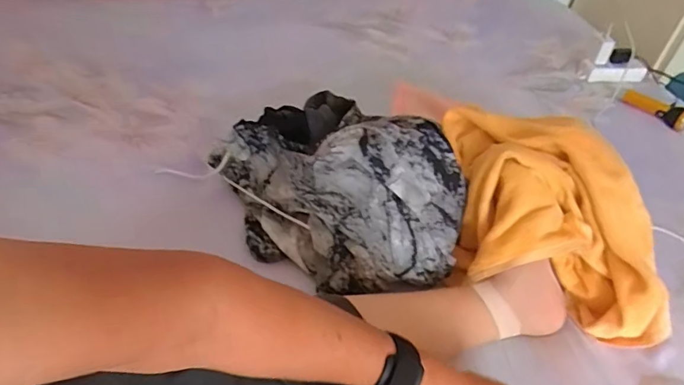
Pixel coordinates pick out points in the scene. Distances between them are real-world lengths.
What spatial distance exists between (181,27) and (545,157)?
0.931m

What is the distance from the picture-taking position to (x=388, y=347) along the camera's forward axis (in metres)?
0.377

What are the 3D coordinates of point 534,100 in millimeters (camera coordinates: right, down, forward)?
(382, -183, 945)

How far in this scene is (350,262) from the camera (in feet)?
1.851

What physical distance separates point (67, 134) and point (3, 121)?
10.6 cm

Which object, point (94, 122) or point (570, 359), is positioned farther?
point (94, 122)

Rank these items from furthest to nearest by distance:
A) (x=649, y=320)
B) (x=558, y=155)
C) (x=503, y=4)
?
(x=503, y=4), (x=558, y=155), (x=649, y=320)

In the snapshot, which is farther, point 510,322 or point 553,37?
point 553,37

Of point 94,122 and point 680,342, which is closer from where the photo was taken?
point 680,342

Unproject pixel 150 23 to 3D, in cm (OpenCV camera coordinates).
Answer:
(-46.4, -41.0, 115.7)

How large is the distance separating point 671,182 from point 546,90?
29.8cm

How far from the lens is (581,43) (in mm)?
1028

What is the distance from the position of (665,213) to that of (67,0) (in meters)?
1.263

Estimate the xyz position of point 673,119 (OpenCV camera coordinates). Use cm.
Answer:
(60.3, -13.2, 86.8)

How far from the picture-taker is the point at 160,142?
76.2 centimetres

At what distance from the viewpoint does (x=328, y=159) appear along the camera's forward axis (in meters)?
0.609

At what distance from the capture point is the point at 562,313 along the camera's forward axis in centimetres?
57.3

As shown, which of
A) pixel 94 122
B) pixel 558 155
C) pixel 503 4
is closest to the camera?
pixel 558 155

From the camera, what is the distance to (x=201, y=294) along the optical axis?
30.0 cm

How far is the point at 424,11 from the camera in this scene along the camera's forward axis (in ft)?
3.851

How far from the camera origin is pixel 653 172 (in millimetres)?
766

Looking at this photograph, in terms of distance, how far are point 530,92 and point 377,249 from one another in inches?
22.83

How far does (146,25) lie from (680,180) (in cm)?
116.2
